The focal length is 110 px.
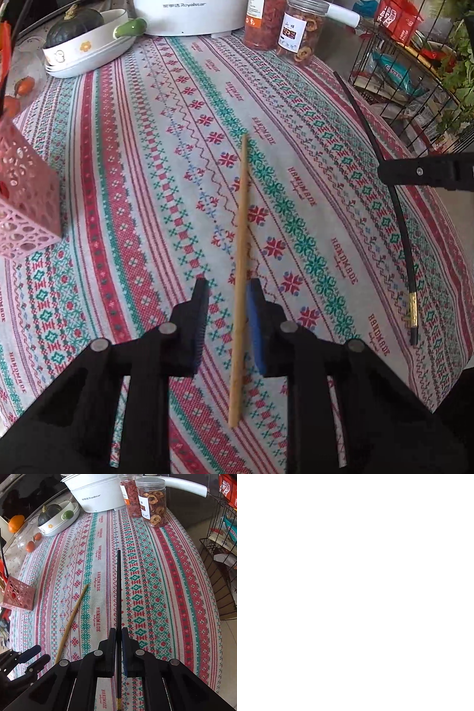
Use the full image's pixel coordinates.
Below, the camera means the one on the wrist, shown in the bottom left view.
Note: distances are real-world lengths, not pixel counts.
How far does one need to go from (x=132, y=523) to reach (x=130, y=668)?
288 millimetres

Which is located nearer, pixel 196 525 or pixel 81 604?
pixel 81 604

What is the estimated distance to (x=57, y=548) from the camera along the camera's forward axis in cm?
29.1

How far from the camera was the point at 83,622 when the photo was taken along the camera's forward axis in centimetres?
18.4

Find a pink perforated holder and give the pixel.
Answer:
(19, 595)

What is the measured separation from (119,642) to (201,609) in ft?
0.430

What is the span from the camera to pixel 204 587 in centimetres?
14.5

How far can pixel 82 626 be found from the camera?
0.596 feet

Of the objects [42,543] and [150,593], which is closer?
[150,593]

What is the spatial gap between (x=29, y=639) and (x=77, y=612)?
184mm

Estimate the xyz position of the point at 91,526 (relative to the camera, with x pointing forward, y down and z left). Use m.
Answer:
(0.284, -0.195, 0.078)

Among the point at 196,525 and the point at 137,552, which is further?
the point at 196,525

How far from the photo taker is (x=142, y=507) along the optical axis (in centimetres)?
18.6

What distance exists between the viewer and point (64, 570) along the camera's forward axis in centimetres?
24.5

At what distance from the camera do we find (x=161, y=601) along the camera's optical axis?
0.532 ft

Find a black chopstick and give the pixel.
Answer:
(119,587)

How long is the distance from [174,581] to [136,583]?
0.063 metres

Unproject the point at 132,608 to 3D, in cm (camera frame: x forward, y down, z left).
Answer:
(17.0, 2.4, -2.2)

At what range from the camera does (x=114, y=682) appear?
0.433ft
